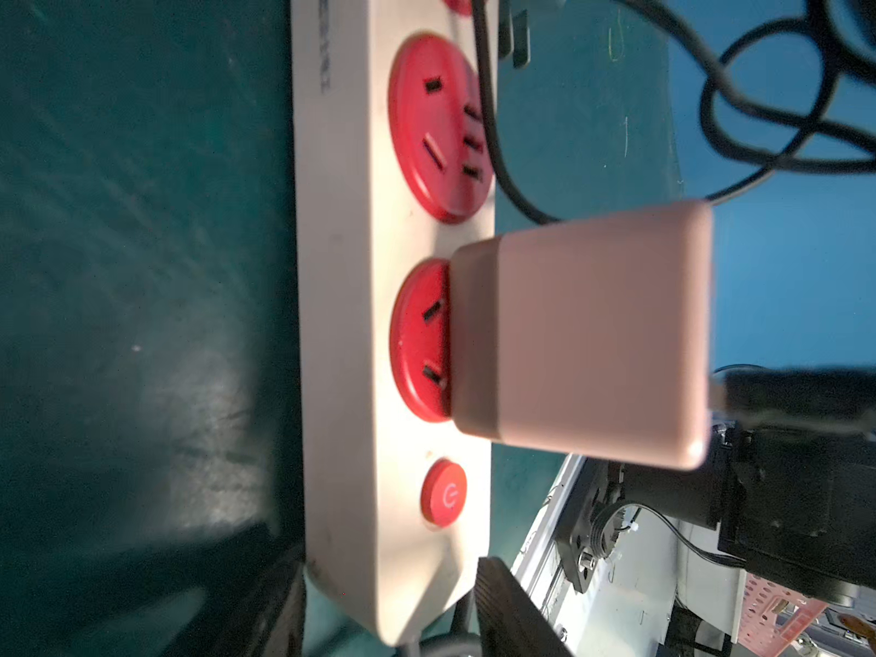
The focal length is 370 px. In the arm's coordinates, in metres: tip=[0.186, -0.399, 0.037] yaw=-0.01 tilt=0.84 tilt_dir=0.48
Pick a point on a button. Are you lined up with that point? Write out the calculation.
Button: at (444, 491)
Where the gripper would land if lowered straight down: (392, 558)
Offset right in the image ≈ 0.007 m
Offset up in the image ≈ 0.018 m
Image right, in the arm's axes = (cos(yaw), sin(yaw)) = (cos(-0.01), sin(-0.01)) = (1.000, -0.010)
Image up, in the arm's axes = (-sin(yaw), cos(yaw)) = (0.010, 1.000)
Move = offset right × image right + offset up × image up = 0.007 × (1.000, -0.010) + 0.018 × (0.010, 1.000) = (0.007, 0.018) m
Goal = tip + move = (0.186, -0.399) + (0.007, 0.018) = (0.193, -0.381) m
Length of the move = √(0.007² + 0.018²) = 0.019 m
Lined up (within 0.02 m)? 0.019 < 0.02, so yes
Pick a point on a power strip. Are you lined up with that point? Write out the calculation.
Power strip: at (345, 341)
Where the gripper would land if lowered straight down: (392, 558)
Offset right in the image ≈ -0.013 m
Offset up in the image ≈ 0.053 m
Image right, in the arm's axes = (cos(yaw), sin(yaw)) = (cos(-0.01), sin(-0.01)) = (1.000, -0.010)
Image up, in the arm's axes = (-sin(yaw), cos(yaw)) = (0.010, 1.000)
Move = offset right × image right + offset up × image up = -0.013 × (1.000, -0.010) + 0.053 × (0.010, 1.000) = (-0.012, 0.053) m
Goal = tip + move = (0.186, -0.399) + (-0.012, 0.053) = (0.174, -0.346) m
Length of the move = √((-0.012)² + 0.053²) = 0.054 m
Lined up (within 0.02 m)? 0.054 ≥ 0.02, so no
